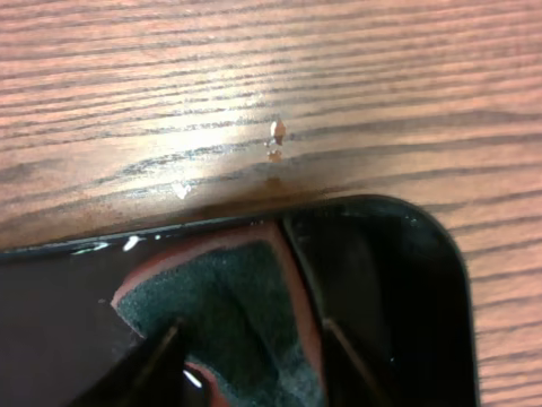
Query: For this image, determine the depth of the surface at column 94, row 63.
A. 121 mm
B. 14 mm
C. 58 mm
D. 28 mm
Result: A.
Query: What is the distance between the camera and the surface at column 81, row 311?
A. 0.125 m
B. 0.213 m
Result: A.
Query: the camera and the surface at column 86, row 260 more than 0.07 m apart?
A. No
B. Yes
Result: B.
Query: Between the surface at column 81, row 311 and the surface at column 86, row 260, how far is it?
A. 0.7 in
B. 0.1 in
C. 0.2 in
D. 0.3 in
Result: A.
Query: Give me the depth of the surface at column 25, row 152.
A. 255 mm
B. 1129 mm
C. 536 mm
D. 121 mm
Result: D.
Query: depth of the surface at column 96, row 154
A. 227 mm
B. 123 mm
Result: B.
